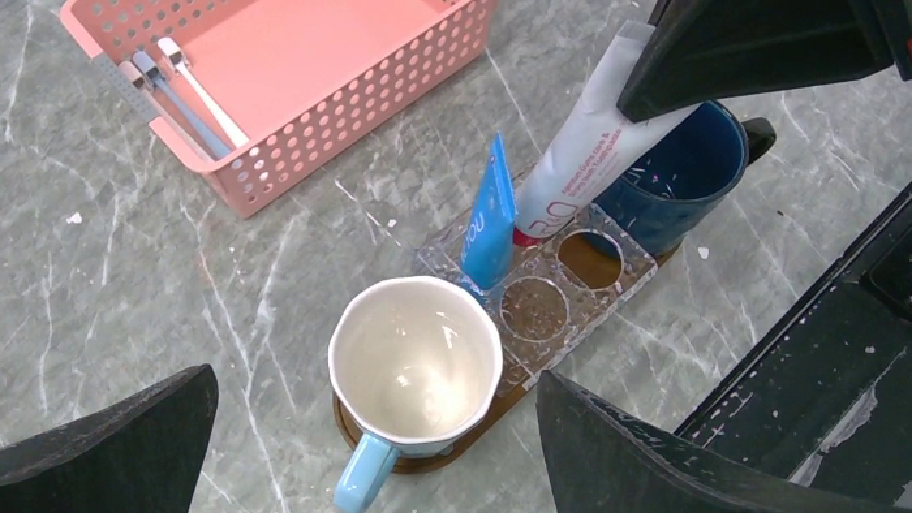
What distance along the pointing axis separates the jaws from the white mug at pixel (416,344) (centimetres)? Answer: Approx. 11 centimeters.
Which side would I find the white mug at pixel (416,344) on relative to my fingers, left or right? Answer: The answer is right.
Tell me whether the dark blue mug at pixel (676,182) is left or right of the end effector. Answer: Hmm, right.
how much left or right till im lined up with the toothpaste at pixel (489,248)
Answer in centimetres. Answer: It's 5 centimeters to the right.
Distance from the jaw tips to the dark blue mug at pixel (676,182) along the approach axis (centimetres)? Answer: Around 25 centimeters forward.
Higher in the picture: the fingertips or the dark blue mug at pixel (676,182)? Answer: The dark blue mug at pixel (676,182) is higher in the picture.
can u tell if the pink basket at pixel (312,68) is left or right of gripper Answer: I'm going with left.
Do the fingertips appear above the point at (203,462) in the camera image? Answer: Yes.
